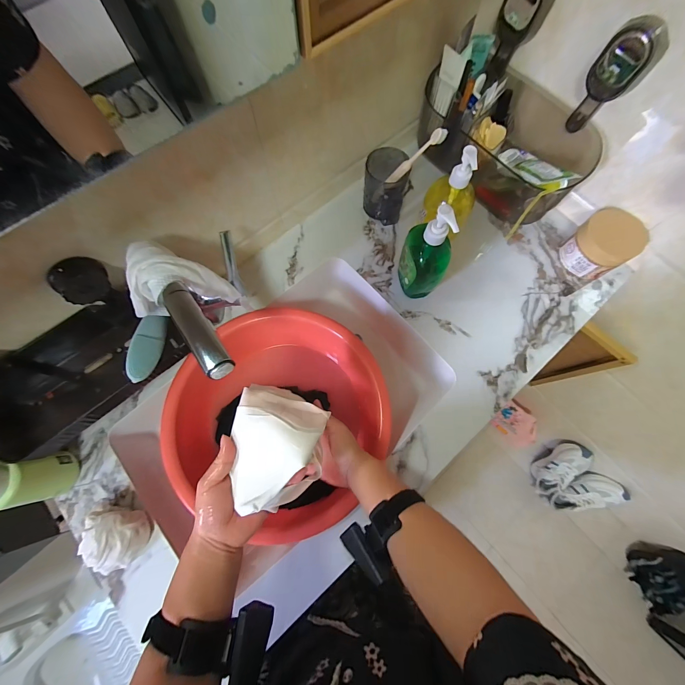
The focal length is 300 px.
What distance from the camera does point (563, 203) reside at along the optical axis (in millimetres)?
599

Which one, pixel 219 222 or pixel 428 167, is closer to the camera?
pixel 219 222

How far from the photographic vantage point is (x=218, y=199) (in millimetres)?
424

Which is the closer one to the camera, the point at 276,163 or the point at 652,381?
the point at 276,163

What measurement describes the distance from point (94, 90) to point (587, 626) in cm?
336.7

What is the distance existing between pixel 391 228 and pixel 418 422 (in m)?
0.368

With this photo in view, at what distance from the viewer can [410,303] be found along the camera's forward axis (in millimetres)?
548

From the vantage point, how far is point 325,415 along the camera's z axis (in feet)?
1.279

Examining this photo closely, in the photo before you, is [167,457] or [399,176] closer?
[167,457]

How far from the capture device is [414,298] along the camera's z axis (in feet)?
1.796

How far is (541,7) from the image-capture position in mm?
429

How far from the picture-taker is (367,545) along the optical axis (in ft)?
1.209

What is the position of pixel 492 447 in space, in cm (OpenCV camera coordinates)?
(60.0, 42.1, 121.4)

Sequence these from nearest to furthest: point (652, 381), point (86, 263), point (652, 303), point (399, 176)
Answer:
point (86, 263), point (399, 176), point (652, 303), point (652, 381)

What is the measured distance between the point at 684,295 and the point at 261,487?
76.8cm

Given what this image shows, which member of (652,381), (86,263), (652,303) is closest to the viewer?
(86,263)

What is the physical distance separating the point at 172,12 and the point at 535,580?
2697mm

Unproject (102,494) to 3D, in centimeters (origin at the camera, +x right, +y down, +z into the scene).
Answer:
(-37.1, 23.6, 47.1)

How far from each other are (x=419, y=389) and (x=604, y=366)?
1.684ft

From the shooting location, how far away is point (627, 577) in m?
1.130

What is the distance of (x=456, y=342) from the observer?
0.533m

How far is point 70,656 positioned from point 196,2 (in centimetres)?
241.5

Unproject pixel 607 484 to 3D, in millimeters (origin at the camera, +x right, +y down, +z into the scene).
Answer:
(927, 497, 1064)
